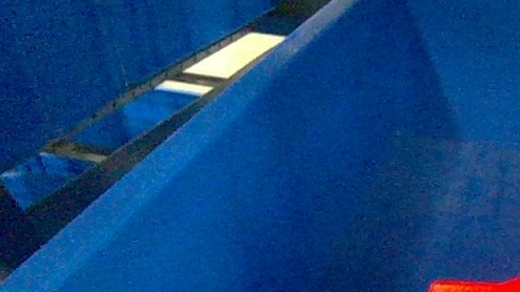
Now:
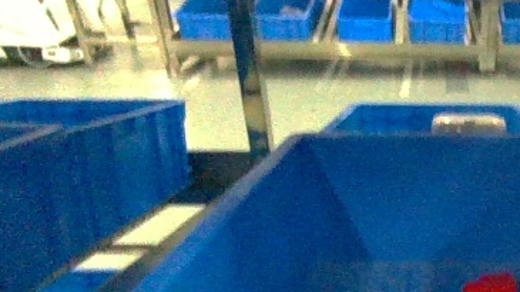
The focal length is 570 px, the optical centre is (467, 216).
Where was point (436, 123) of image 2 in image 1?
out of view
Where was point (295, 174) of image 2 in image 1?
[375, 21]
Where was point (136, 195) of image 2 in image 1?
[206, 18]
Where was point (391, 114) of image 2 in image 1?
out of view
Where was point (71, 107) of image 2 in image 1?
out of view
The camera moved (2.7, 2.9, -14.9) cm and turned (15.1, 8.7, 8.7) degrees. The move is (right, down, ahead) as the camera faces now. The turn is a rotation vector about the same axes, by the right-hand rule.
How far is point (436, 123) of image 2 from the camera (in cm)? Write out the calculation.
In image 1: out of view, so can't triangulate
Depth ~ 100.9 cm
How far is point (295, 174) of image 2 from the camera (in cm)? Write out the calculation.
In image 1: (375, 21)
Lens distortion: small
Without the rotation = (375, 21) rotated by (-15.1, -8.7, -8.7) degrees = (273, 196)
Parallax in x = 273 - 295 = -22 px
Pixels from centre = 273 - 467 = -194 px
Depth = (focal length * move right - pixels from centre * move ahead) / parallax = (570 * 2.7 - (-194) * (-14.9)) / (-22) = (1539 - 2890.6) / (-22) = -1351.6 / (-22) = 61.4 cm
